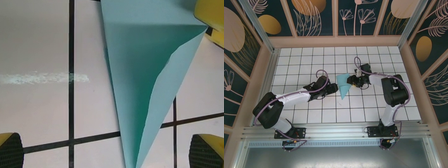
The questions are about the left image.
Q1. Which way must you shift to be aligned with the paper plane near <149, 28>: left or right?
A1. right

Q2. How far off is the paper plane near <149, 28> from whoever took this picture? (in cm) Digits only.
A2. 19.9

